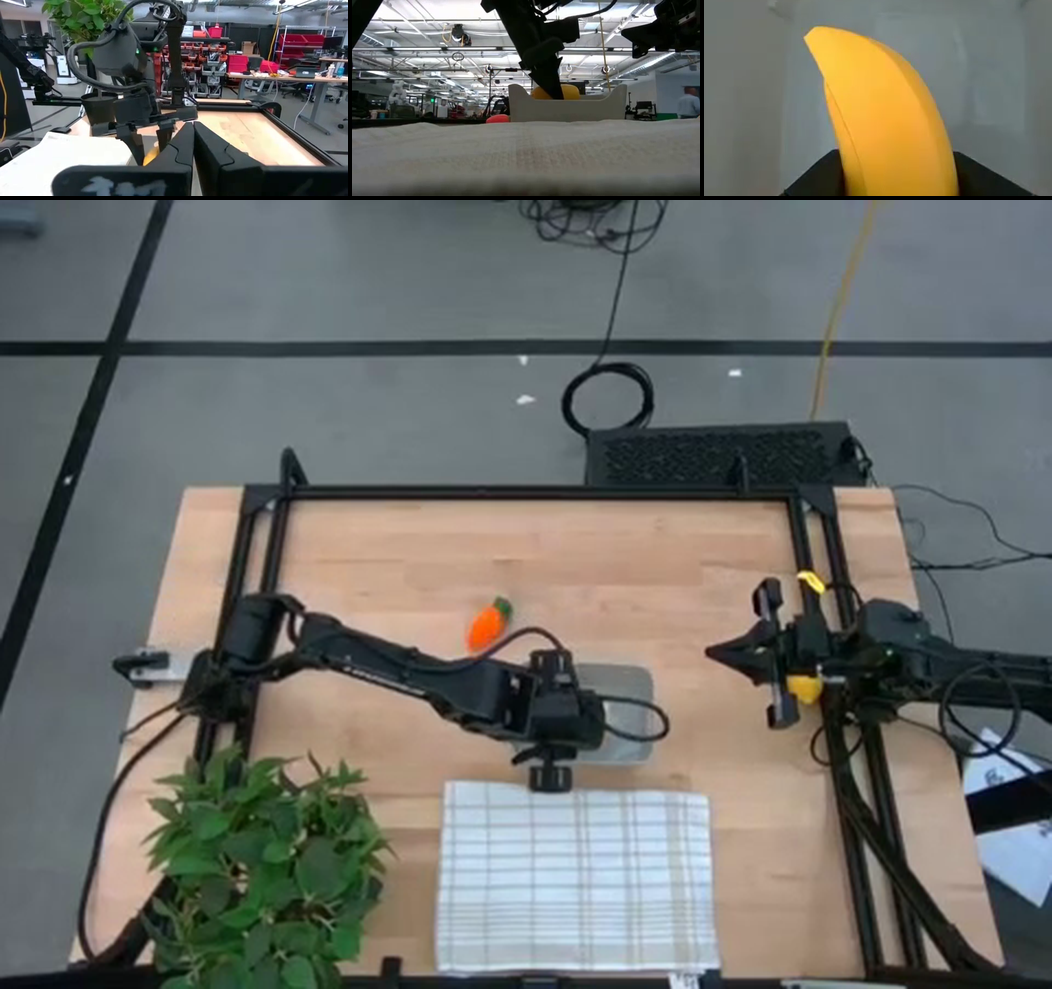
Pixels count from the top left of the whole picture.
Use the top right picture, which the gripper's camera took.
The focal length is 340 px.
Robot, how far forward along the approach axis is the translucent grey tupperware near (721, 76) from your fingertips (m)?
0.039 meters
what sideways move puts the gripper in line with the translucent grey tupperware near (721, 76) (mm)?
72 millimeters to the left
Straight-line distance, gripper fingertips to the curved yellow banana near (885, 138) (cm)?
2.6 centimeters
